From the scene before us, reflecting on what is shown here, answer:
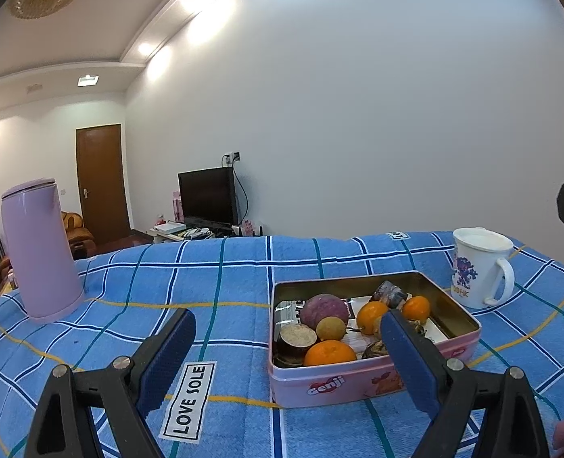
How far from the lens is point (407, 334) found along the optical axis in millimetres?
81

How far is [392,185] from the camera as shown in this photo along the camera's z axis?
3.892 ft

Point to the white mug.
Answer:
(479, 270)

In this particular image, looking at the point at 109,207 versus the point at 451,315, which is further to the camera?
the point at 109,207

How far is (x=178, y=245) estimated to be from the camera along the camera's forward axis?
1.389 ft

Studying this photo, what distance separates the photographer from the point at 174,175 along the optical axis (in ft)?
8.55

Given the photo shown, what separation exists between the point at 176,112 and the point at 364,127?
210.1 centimetres

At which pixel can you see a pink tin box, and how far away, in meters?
[364, 384], 0.161 meters

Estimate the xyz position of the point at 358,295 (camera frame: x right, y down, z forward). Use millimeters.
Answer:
(102, 88, 311)

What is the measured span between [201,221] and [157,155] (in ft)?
4.71

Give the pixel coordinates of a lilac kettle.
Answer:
(40, 250)

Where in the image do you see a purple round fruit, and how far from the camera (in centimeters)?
[323, 310], 23.7 centimeters

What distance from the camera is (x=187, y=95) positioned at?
2171 millimetres

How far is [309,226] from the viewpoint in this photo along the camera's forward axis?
158.9 cm

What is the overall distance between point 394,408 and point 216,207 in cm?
193.6

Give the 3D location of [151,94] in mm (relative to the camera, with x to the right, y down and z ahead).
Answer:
(-1788, -1870, 2712)

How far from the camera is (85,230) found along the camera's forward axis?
106.19 inches

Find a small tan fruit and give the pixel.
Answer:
(329, 328)

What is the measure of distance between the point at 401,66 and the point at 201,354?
1417 millimetres

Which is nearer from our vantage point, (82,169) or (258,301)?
(258,301)

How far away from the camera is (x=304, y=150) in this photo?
4.879 ft
